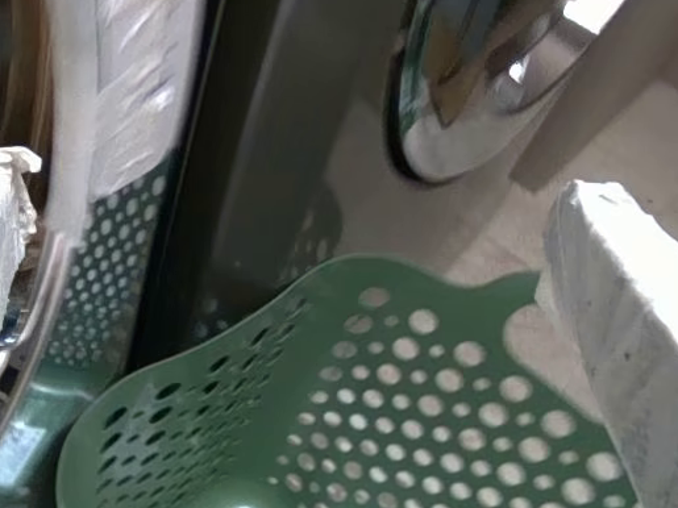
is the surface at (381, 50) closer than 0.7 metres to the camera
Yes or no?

yes

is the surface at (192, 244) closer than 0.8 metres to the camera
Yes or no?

yes

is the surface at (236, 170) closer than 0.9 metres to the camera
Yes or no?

yes

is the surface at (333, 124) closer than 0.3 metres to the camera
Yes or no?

no

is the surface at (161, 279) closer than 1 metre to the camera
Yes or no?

yes

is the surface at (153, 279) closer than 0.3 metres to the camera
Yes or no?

no

